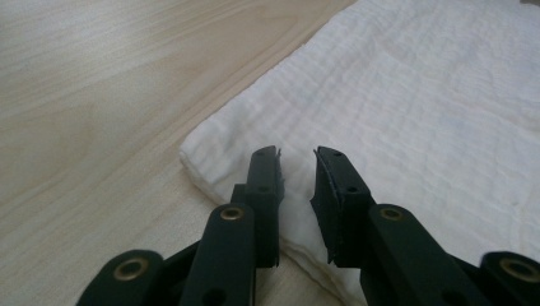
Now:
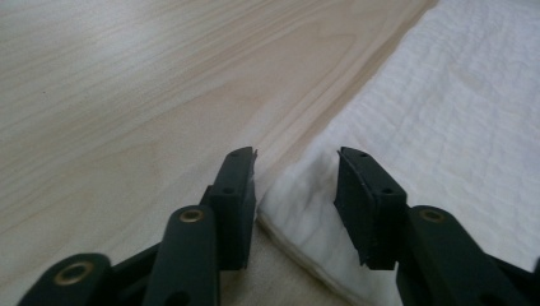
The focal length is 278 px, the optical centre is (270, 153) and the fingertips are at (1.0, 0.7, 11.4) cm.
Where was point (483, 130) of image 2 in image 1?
[404, 92]
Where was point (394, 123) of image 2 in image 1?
[316, 80]
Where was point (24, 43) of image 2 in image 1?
out of view
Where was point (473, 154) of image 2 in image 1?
[392, 112]
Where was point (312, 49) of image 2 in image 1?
[255, 28]
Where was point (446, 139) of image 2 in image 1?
[366, 98]
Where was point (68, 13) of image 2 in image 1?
out of view
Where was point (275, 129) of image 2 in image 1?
[209, 95]
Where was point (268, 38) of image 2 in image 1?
[213, 19]
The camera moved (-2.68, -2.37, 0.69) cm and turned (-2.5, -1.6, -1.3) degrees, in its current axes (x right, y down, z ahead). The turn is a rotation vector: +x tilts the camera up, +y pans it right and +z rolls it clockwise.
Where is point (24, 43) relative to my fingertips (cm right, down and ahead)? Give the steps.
Match in image 1: out of view, so can't triangulate
Depth by eye ~ 13.5 cm
Right of the camera ~ -12.1 cm
Down from the camera ~ -5.4 cm
From the fingertips = (right, down, depth) - fingertips = (-12.1, -5.4, 13.5) - (1.0, 0.7, 11.4) = (-13.1, -6.1, 2.1) cm
Would the fingertips close on that exact spot? no
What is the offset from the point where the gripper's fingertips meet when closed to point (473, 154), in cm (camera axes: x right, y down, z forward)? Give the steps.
Match in image 1: (392, 112)
Lens distortion: small
Without the rotation = (392, 112) rotated by (2.5, 1.6, 1.3) degrees = (403, 102)
Shift in x = 403 - 473 = -70 px
Pixels from centre = 403 - 270 = 133 px
Depth = (focal length * move right - pixels from centre * move ahead) / shift = (278 * (-2.68) - 133 * 0.69) / (-70) = (-745.04 - 91.77) / (-70) = -836.81 / (-70) = 12.0 cm
Right of the camera = (x - centre x) * depth / focal length = (473 - 270) * 12.0 / 278 = 8.8 cm
Down from the camera = (y - centre y) * depth / focal length = (154 - 153) * 12.0 / 278 = 0.0 cm
From the fingertips = (right, down, depth) - fingertips = (8.8, 0.0, 12.0) - (1.0, 0.7, 11.4) = (7.8, -0.7, 0.6) cm
Would the fingertips close on that exact spot? no
